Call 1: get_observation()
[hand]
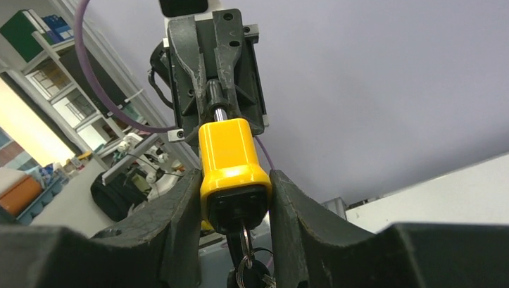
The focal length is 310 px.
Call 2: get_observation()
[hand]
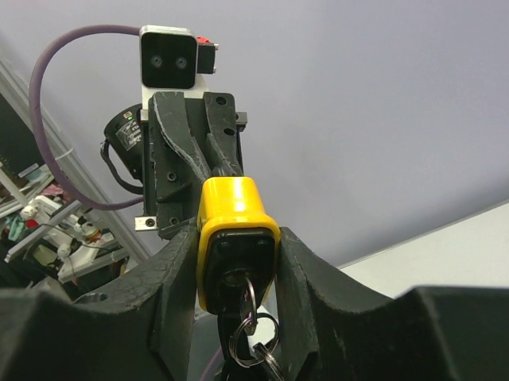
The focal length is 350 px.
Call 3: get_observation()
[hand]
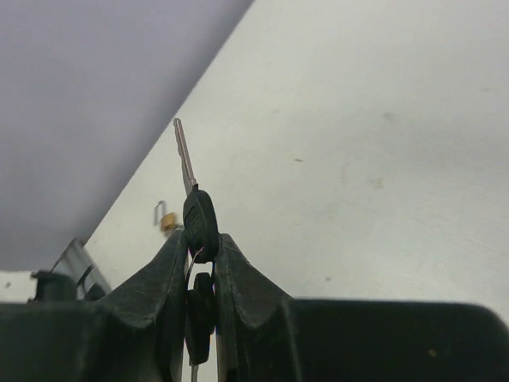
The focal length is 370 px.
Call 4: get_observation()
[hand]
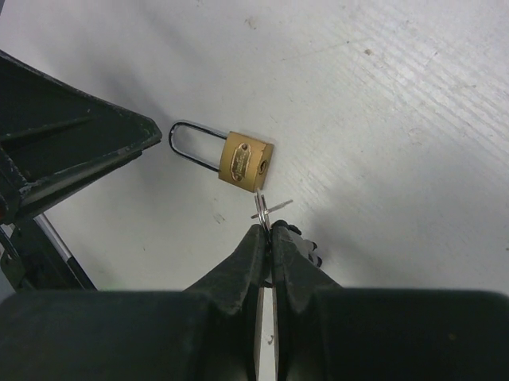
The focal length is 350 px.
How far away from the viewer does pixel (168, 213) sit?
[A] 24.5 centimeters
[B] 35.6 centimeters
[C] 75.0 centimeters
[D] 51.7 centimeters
[A] 24.5 centimeters
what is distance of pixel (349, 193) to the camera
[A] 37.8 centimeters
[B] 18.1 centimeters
[B] 18.1 centimeters
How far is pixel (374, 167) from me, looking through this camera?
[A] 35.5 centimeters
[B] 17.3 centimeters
[B] 17.3 centimeters
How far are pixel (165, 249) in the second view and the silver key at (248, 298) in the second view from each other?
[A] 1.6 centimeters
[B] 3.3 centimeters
[B] 3.3 centimeters
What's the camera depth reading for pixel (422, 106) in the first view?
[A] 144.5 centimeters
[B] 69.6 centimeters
[B] 69.6 centimeters
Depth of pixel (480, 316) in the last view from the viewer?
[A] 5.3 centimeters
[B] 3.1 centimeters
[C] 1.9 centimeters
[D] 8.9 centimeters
[B] 3.1 centimeters
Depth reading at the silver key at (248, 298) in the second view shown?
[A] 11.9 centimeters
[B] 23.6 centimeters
[A] 11.9 centimeters
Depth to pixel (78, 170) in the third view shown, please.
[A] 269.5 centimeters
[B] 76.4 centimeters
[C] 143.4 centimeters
[B] 76.4 centimeters
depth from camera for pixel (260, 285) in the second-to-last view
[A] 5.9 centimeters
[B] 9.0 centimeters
[B] 9.0 centimeters
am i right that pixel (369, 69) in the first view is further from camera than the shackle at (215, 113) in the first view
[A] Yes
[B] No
[A] Yes
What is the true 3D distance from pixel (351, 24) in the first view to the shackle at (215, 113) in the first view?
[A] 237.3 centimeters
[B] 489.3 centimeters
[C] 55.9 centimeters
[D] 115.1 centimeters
[C] 55.9 centimeters
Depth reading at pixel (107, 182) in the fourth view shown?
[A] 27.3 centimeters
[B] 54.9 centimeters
[A] 27.3 centimeters
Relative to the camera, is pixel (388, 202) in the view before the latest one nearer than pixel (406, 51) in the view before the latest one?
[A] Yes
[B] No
[A] Yes
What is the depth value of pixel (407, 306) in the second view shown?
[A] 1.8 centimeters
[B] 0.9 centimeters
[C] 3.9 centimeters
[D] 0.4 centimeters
[C] 3.9 centimeters
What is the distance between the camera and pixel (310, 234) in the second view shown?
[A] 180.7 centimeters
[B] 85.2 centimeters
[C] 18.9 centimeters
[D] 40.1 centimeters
[B] 85.2 centimeters
